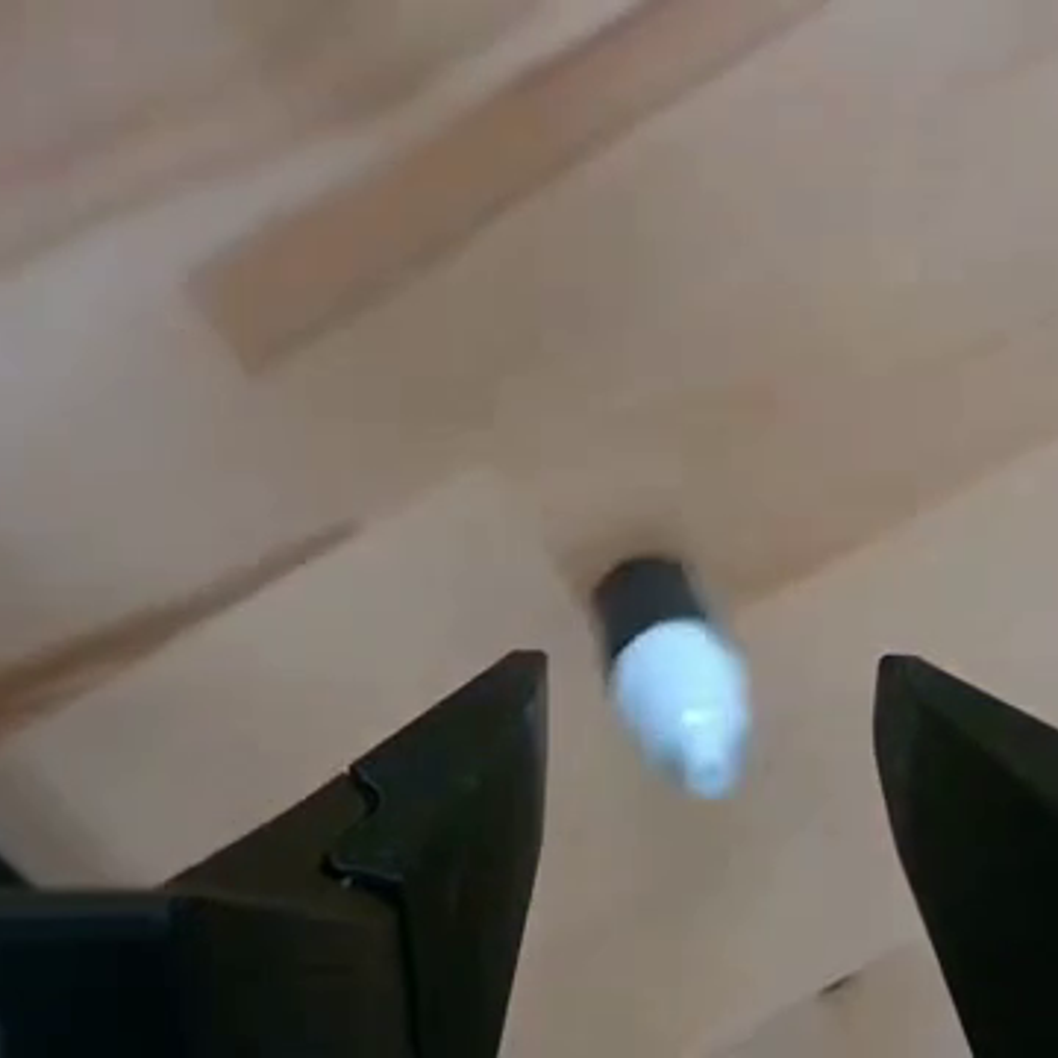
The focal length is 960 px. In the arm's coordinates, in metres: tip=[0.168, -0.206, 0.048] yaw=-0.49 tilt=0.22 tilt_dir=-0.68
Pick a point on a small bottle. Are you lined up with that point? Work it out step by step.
Small bottle: pixel (671, 674)
Spot straight below the gripper: (676, 607)
Gap right in the image ≈ -0.003 m
Gap up in the image ≈ -0.006 m
Image right, in the arm's axes = (cos(yaw), sin(yaw)) = (cos(-0.49), sin(-0.49)) = (0.882, -0.471)
Image up, in the arm's axes = (-sin(yaw), cos(yaw)) = (0.471, 0.882)
Move = gap right × image right + gap up × image up = -0.003 × (0.882, -0.471) + (-0.006) × (0.471, 0.882) = (-0.005, -0.004) m
Goal = tip + move = (0.168, -0.206) + (-0.005, -0.004) = (0.163, -0.210) m
Length of the move = √((-0.005)² + (-0.004)²) = 0.006 m
Lined up (within 0.02 m)? 0.006 < 0.02, so yes
